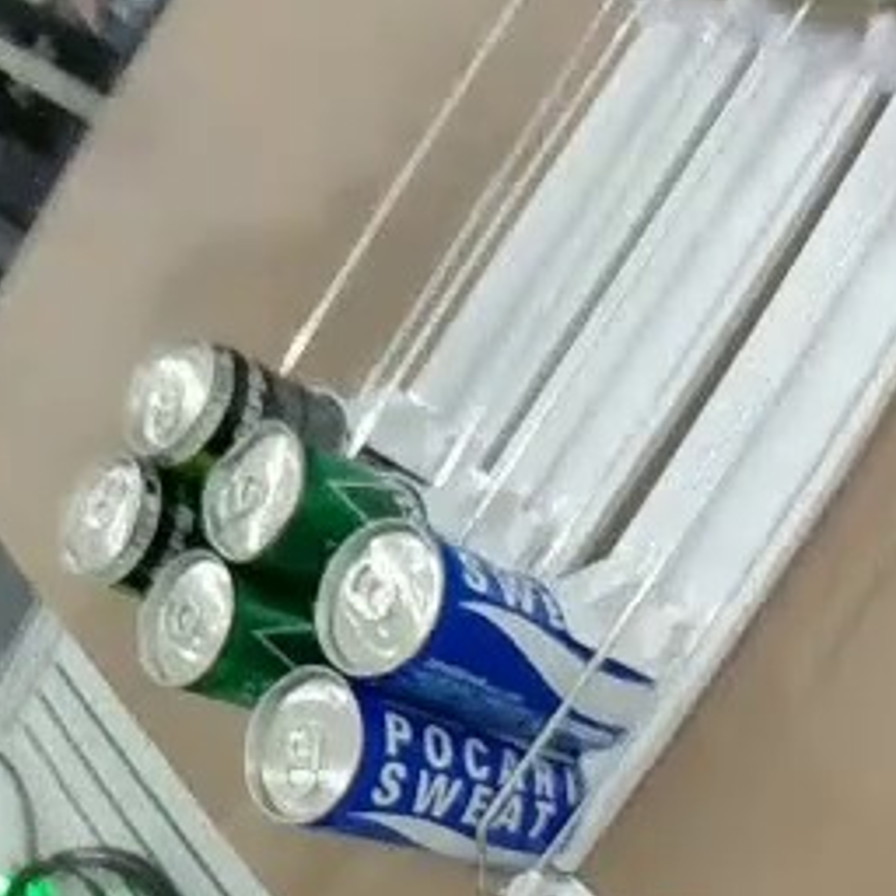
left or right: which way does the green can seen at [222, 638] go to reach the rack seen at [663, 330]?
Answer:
Right
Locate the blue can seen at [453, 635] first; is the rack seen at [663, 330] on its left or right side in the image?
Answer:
Right
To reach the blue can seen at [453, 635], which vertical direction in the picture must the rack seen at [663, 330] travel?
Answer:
Down
